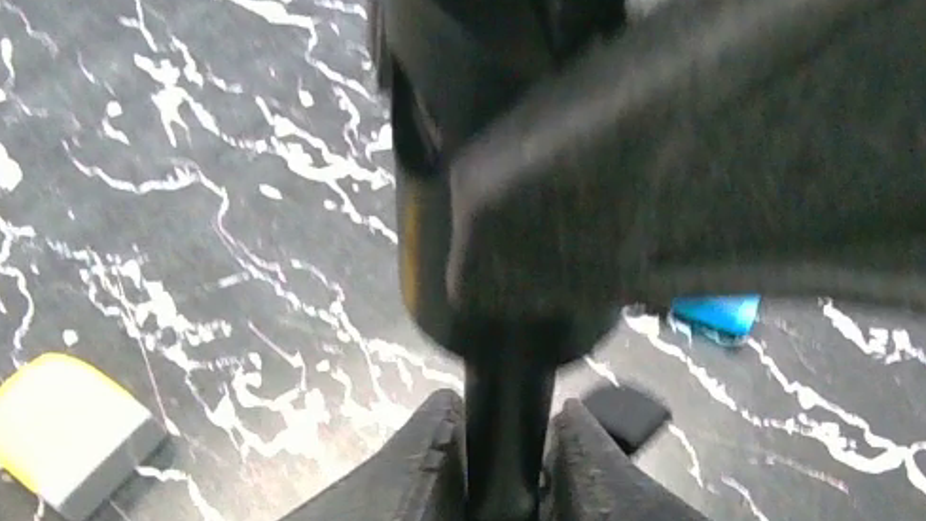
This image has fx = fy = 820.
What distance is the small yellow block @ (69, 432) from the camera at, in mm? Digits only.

279

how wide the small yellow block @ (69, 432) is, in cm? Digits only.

5.5

